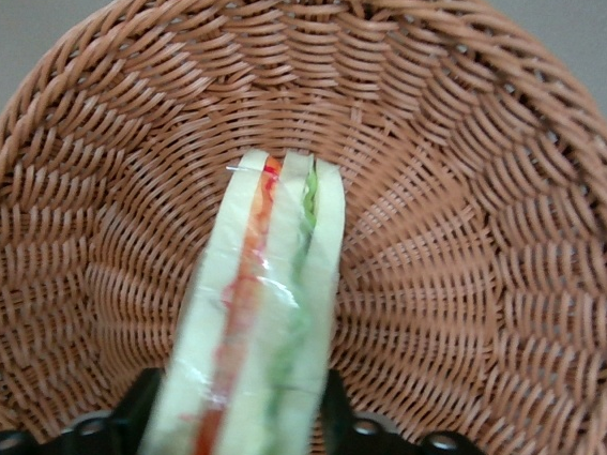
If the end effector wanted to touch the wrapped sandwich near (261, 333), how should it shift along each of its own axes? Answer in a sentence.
Seen from the gripper's frame, the fingertips reach the wrapped sandwich near (261, 333) by moving 0.8 cm right, 3.3 cm up and 3.1 cm back.
